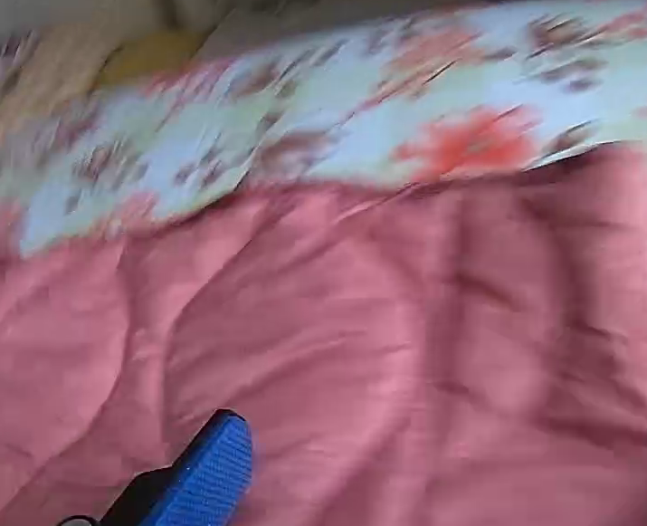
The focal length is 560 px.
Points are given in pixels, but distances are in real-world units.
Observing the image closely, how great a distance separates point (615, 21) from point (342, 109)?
19.7 centimetres

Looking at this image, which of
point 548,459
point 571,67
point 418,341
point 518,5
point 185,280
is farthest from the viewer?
point 518,5

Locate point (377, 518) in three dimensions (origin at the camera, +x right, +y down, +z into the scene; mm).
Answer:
(10, 58, 117)

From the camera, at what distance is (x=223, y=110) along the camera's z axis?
0.374 m

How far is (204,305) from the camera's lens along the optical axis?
0.610 ft

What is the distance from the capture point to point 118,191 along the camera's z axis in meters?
0.349

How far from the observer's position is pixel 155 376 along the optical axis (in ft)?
0.571

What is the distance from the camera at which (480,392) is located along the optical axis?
131 millimetres

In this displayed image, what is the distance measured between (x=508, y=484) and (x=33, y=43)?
1260 mm

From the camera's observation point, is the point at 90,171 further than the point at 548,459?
Yes

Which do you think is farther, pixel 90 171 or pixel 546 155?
pixel 90 171

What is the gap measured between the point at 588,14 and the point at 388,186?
0.214 meters

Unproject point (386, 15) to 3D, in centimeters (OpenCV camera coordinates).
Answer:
(7.8, -36.8, 77.1)

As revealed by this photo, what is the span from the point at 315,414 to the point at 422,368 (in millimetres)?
30

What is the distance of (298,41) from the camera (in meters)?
0.418

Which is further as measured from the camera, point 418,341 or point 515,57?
point 515,57

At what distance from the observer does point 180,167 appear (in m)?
0.340

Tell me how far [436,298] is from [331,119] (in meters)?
0.190

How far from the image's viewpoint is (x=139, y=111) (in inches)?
16.79

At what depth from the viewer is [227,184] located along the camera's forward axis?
0.307m

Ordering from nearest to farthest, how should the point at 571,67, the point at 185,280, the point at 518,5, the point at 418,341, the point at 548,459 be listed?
1. the point at 548,459
2. the point at 418,341
3. the point at 185,280
4. the point at 571,67
5. the point at 518,5

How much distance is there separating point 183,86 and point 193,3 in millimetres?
748

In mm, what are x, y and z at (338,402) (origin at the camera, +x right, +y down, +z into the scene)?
(3, 35, 140)
